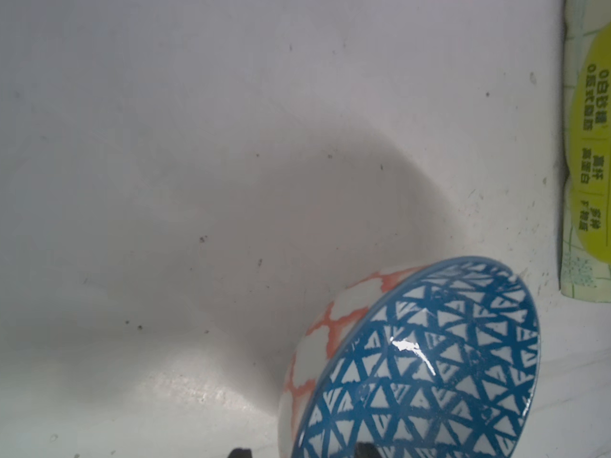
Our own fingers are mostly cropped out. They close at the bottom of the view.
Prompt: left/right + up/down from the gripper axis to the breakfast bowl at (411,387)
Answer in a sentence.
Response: It's 6.4 cm right and 3.2 cm down.

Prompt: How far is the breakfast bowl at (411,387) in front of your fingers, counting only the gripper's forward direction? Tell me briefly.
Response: Estimated 5.9 cm.

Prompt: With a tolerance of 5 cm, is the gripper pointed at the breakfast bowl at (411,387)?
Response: No

